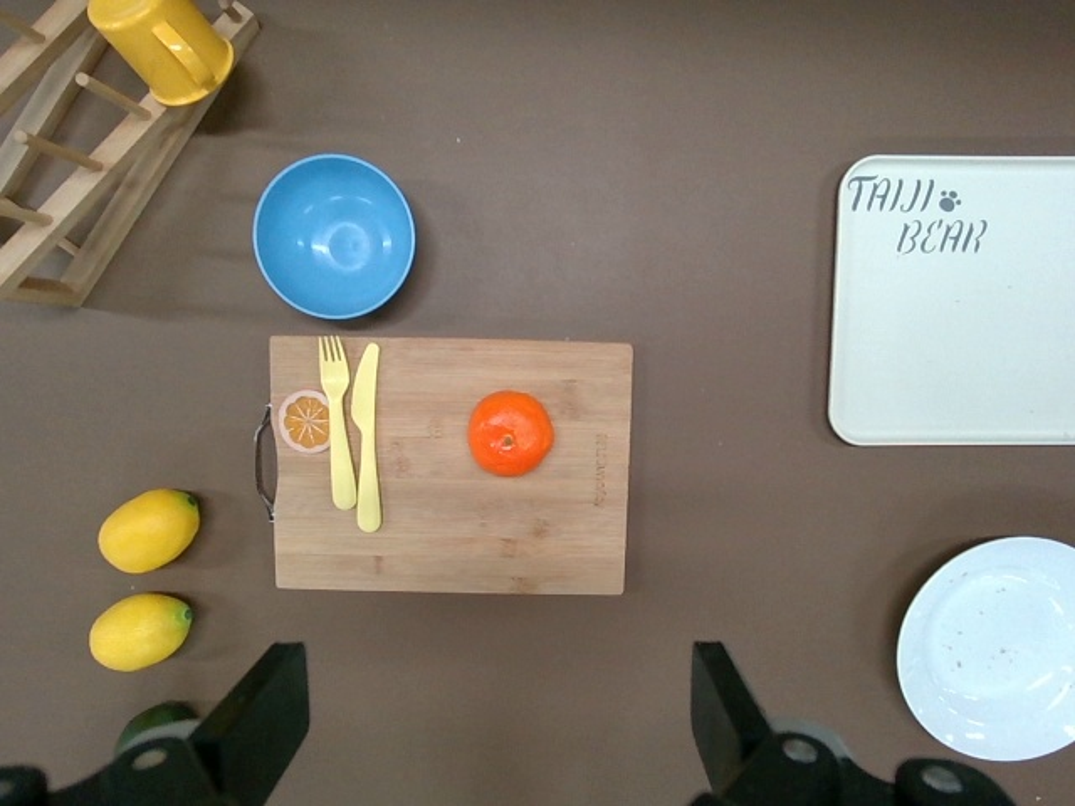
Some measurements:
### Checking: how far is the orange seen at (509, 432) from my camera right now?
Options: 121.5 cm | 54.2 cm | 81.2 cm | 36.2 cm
54.2 cm

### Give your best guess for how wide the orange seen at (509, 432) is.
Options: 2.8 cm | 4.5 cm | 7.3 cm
7.3 cm

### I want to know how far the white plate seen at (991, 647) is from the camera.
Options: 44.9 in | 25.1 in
25.1 in

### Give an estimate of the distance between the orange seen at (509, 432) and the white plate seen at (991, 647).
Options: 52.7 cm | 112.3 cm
52.7 cm

